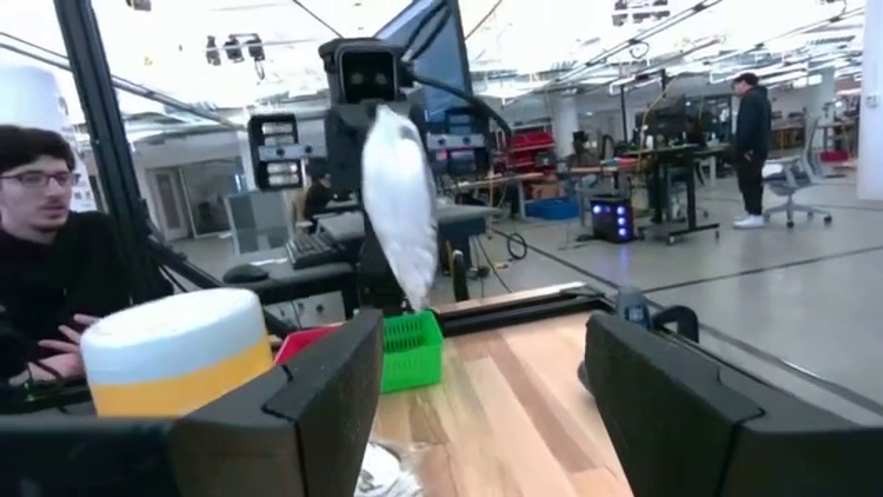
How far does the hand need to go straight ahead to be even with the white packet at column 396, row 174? 13.6 cm from the fingertips.
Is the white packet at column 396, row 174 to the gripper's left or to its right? The answer is left.
